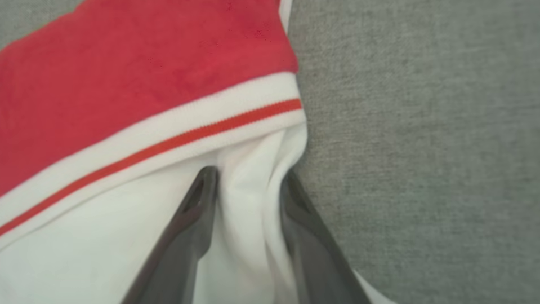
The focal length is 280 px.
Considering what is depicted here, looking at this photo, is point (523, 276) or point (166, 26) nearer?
point (523, 276)

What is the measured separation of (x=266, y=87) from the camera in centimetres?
9.4

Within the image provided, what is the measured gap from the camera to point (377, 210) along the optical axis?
3.45 inches

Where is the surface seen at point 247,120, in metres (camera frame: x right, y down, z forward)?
(-0.008, -0.011, 0.094)

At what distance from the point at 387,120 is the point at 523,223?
46 mm

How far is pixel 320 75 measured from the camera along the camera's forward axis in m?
0.09

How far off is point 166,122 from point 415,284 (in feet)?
0.31

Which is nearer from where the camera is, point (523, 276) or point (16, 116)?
point (523, 276)

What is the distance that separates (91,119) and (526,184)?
0.15 metres

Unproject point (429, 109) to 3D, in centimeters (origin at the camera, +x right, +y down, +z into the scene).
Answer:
(4.8, -1.3, 8.9)

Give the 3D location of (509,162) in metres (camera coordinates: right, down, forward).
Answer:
(0.068, 0.003, 0.085)

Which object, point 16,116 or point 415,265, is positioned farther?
point 16,116

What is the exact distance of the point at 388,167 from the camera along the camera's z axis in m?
0.09

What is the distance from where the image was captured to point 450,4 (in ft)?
0.30

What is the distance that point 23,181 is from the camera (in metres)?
0.10

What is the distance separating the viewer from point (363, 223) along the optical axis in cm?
8.8

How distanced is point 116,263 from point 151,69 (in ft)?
0.25

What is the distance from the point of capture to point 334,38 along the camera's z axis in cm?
9.5

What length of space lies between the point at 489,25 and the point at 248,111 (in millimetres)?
78

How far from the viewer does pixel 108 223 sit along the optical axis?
10.3cm

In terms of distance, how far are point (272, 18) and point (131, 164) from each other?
7.5 cm
